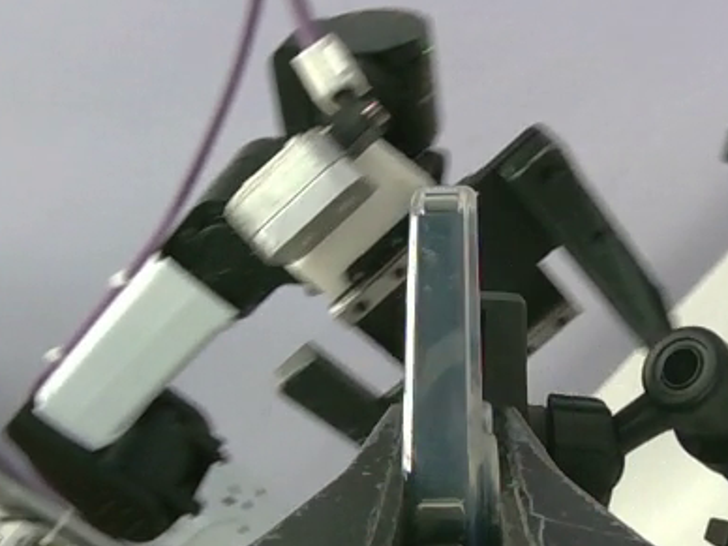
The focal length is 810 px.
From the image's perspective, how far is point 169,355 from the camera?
18.93 inches

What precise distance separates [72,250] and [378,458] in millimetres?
815

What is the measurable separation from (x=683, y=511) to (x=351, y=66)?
0.513 meters

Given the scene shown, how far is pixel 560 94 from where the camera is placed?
873 mm

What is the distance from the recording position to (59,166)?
849mm

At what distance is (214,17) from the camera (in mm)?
829

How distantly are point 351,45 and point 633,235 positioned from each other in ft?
2.166

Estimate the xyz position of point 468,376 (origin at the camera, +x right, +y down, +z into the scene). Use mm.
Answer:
(15, 15, 118)

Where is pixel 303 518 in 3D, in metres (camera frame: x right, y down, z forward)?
(-0.007, 0.028, 0.091)

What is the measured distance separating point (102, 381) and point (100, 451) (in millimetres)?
62

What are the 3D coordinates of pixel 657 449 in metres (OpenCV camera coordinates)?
(0.282, 0.169, 0.743)

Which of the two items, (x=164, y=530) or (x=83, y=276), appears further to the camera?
(x=83, y=276)

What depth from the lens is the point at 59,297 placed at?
0.879 m

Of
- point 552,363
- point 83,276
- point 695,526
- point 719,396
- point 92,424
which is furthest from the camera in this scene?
point 552,363

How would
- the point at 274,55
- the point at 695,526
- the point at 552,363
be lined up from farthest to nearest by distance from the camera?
the point at 552,363, the point at 695,526, the point at 274,55

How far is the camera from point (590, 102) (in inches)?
34.55

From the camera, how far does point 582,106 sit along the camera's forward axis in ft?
2.881

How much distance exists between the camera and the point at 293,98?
14.51 inches

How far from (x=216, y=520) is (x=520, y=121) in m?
0.570

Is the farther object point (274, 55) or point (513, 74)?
point (513, 74)

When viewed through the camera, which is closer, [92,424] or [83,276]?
[92,424]

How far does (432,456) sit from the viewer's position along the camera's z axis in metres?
0.111

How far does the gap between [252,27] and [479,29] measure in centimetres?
22.9
